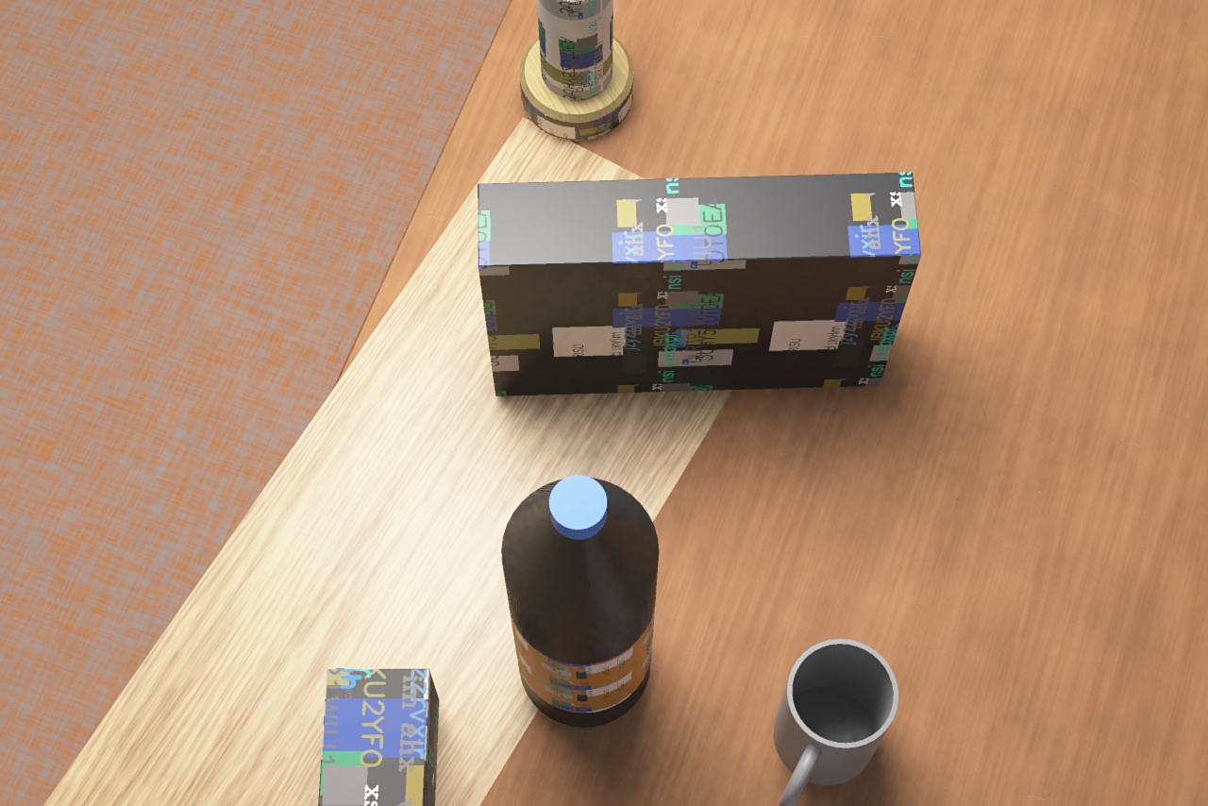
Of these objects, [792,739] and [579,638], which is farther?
[792,739]

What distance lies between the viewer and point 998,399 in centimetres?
136.8

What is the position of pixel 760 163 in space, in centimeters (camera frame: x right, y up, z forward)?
(11.6, 17.8, 144.3)

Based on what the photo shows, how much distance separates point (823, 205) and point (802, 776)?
1.146 ft

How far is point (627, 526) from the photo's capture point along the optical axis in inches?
41.29

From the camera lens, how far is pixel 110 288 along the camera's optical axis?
7.825 ft

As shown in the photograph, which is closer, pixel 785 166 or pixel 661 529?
pixel 661 529

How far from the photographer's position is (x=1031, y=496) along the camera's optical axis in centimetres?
133.9

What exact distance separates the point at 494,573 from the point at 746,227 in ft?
0.993

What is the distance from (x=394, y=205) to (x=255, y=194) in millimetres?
177

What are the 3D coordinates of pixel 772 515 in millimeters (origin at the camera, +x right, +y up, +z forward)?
(116, -78, 1334)

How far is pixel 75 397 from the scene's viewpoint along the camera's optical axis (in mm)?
2328

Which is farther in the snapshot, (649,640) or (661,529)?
(661,529)

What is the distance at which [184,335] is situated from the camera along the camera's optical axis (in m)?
2.360

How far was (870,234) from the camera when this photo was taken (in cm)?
119.1

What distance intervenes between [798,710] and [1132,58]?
0.577 m

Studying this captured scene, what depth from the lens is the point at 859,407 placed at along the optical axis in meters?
1.366

